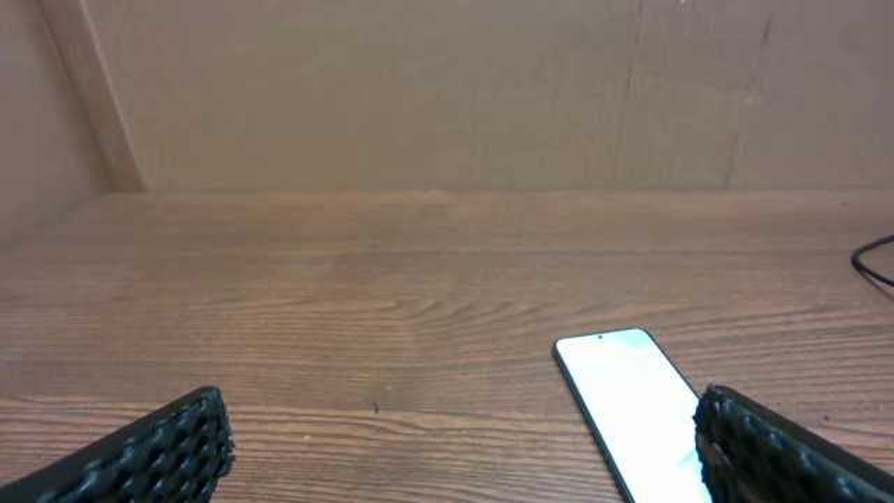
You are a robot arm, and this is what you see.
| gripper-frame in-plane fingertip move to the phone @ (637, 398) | right by 12.4 cm, down by 14.3 cm |
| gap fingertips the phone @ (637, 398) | 24.3 cm |
